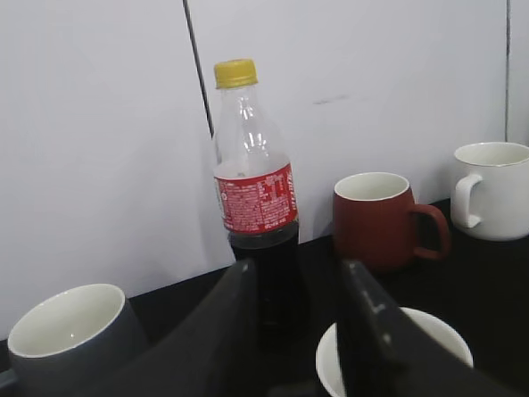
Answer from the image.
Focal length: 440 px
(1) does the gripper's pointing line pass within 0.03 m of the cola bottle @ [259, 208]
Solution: No
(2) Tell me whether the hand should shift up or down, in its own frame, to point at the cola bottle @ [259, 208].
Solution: down
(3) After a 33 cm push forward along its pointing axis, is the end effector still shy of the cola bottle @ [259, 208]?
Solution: No
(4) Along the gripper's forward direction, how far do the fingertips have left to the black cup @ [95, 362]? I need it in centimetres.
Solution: 11.7
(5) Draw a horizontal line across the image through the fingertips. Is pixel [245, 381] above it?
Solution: No
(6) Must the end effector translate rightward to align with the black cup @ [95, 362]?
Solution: No
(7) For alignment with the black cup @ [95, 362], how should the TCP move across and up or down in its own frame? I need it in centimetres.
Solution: 12.3 left, 13.9 down
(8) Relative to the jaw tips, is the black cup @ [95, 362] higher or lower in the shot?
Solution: Lower
